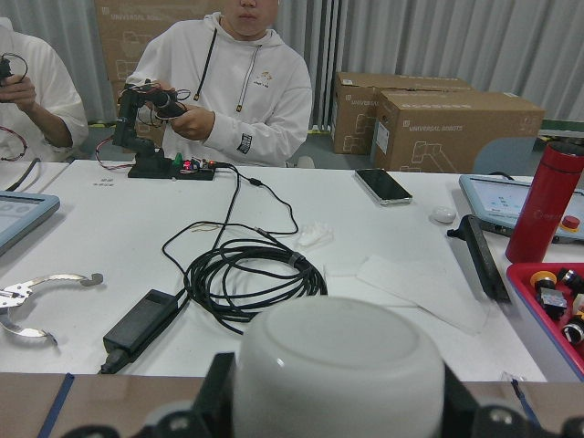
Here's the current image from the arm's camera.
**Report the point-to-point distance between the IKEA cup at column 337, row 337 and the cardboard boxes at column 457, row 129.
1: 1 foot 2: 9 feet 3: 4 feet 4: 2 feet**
2

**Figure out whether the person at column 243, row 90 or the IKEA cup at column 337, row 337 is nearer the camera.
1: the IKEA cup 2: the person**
1

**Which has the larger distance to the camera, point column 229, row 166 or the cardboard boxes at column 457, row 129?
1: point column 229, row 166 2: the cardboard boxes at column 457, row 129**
2

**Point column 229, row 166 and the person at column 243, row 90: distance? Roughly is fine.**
1 foot

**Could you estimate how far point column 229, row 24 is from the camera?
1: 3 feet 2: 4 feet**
2

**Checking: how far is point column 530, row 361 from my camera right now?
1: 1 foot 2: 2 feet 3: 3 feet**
2

